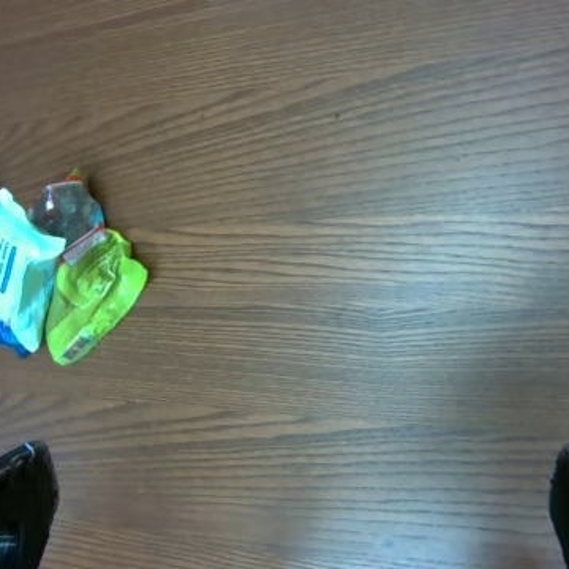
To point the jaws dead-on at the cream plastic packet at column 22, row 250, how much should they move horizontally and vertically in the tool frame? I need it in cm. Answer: left: 23.9 and down: 8.5
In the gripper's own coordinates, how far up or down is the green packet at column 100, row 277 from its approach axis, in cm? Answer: down: 11.6
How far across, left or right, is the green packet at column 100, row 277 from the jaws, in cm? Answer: left: 18.3
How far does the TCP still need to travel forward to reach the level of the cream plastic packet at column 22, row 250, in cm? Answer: 33.4
